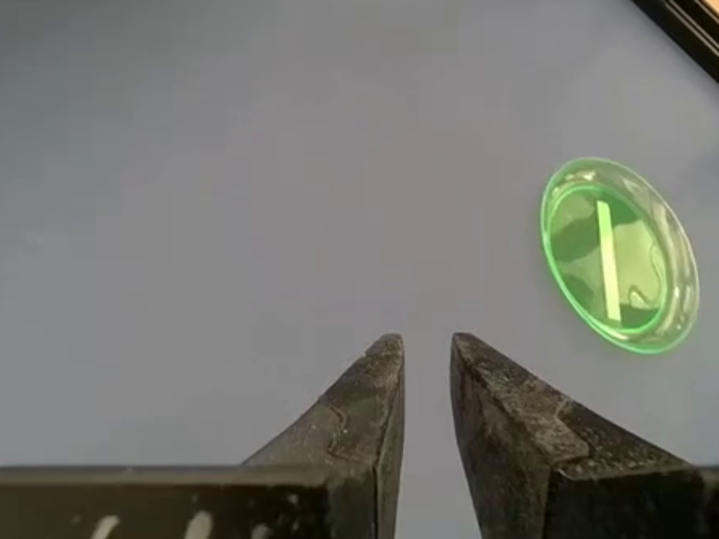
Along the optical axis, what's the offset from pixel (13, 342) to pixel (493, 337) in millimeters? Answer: 87 millimetres
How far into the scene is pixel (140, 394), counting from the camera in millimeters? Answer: 244 millimetres
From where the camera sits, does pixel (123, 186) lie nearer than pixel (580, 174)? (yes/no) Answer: yes
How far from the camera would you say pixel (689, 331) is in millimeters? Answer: 389 millimetres
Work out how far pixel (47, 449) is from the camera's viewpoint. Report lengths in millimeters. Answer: 225 millimetres
